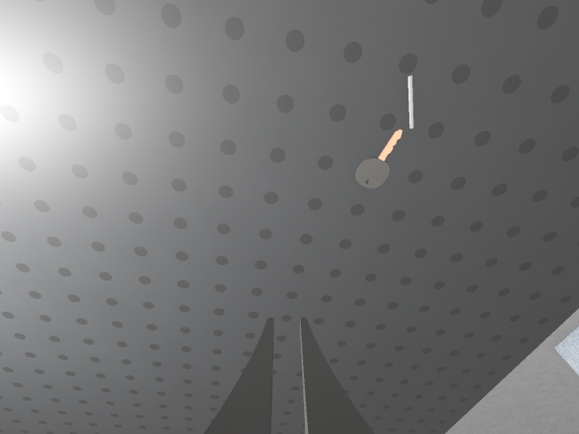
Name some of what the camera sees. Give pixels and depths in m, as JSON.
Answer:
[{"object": "key", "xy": [376, 165], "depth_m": 0.237}]

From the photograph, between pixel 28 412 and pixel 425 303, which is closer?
pixel 425 303

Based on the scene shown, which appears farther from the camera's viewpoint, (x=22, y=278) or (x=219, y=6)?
(x=22, y=278)

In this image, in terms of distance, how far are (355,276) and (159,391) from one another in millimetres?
361

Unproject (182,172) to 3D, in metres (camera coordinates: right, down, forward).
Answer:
(-0.092, -0.038, 0.240)

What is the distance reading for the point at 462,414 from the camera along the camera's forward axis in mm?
494

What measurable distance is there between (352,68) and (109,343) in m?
0.425

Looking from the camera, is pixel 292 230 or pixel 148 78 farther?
pixel 292 230

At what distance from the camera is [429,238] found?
28.3 cm

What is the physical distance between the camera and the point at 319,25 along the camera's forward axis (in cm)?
18.6

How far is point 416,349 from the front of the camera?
38.6 centimetres

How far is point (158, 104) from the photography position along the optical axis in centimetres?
21.0

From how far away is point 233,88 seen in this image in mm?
205

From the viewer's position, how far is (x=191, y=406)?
0.458 metres

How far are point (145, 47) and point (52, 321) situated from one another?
0.342 meters

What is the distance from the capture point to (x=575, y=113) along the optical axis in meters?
0.220

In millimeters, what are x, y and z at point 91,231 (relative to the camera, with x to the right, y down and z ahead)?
(-192, 14, 270)

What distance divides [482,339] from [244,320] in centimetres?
32.1
